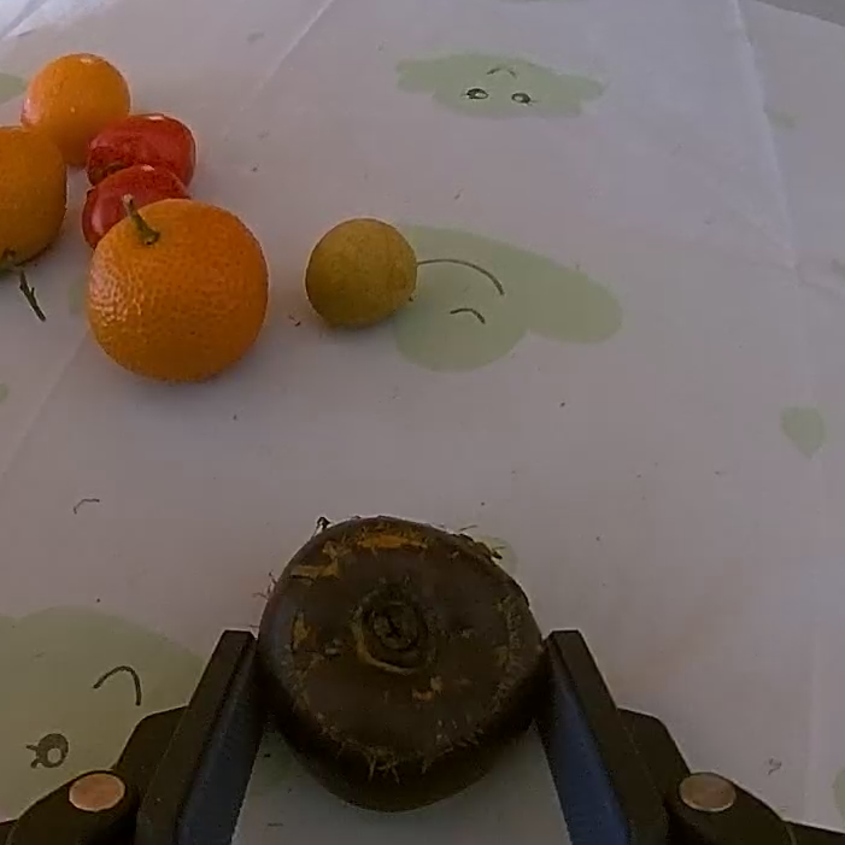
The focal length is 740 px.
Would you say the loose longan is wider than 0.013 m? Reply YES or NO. YES
